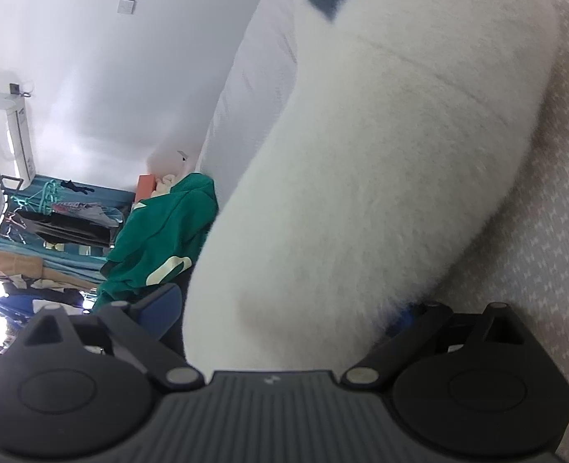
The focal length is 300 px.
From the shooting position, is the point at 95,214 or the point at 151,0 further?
the point at 95,214

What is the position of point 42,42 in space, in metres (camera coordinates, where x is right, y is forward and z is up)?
(-1.476, 1.140, 1.126)

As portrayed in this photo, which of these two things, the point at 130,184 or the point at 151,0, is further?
the point at 130,184

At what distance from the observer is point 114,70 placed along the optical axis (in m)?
1.465

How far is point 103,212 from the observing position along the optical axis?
65.55 inches

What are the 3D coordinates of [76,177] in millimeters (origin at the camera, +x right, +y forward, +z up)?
(-1681, 2031, 418)

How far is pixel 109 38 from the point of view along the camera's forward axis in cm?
129.3

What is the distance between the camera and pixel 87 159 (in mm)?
1932

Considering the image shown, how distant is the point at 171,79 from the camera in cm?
161.1

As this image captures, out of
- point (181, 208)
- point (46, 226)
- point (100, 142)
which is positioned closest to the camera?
point (181, 208)

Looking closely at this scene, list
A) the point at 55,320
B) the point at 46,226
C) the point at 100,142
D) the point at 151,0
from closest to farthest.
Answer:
1. the point at 55,320
2. the point at 151,0
3. the point at 46,226
4. the point at 100,142

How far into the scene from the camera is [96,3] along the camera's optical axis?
1.091m

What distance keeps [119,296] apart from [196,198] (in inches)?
10.86

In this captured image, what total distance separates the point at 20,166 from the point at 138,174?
1.009 metres

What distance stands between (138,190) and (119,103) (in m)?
0.624

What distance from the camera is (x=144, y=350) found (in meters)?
0.065

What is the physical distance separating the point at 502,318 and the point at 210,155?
772 millimetres

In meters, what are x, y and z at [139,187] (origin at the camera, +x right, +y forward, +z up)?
(-1.028, 1.975, 0.299)

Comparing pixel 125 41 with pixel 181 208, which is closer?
pixel 181 208

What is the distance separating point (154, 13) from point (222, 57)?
496mm

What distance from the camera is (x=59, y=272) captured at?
1311 mm

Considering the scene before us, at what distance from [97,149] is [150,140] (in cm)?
43.2

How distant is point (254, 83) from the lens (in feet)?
1.629
